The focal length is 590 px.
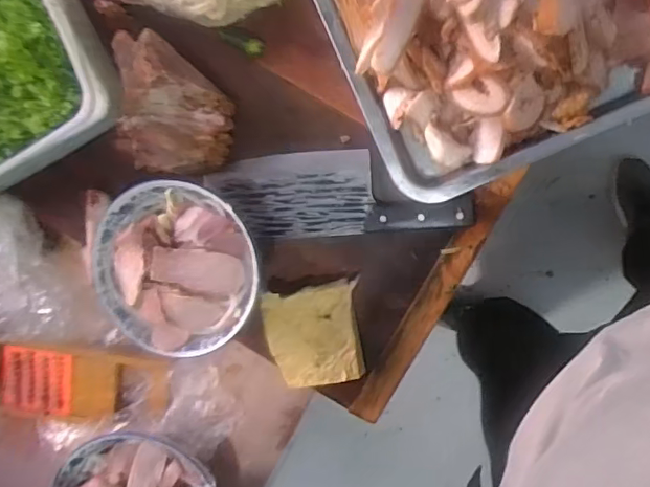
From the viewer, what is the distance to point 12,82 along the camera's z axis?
0.689m

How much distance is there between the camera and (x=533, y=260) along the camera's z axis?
146.3cm

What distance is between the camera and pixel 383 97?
0.504 m

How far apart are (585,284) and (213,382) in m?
1.011

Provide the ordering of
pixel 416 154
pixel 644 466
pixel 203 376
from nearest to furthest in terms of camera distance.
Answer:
pixel 644 466
pixel 416 154
pixel 203 376

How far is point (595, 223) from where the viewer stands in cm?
138.0

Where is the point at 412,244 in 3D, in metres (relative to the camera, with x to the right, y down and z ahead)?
(0.098, 0.001, 0.644)

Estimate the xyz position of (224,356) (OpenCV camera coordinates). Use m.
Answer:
(-0.127, 0.146, 0.800)

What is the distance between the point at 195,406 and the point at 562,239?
1.028m

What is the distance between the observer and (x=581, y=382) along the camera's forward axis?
477mm

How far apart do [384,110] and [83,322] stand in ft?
1.723

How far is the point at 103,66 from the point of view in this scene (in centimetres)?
67.8

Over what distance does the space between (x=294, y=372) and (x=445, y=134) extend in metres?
0.341

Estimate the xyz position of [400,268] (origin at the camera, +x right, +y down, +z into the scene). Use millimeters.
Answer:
(86, 27, 655)

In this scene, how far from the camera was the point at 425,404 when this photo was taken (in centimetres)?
156.5

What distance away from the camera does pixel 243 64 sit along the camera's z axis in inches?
26.47

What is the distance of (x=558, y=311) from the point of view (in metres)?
1.435

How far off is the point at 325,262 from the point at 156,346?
0.688 ft

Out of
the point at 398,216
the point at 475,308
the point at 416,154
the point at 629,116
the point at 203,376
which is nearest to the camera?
the point at 629,116

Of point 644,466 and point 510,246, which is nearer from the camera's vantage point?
point 644,466

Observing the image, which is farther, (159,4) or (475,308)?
(475,308)

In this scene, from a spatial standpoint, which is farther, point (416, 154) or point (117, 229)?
point (117, 229)

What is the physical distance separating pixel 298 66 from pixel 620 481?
1.761ft
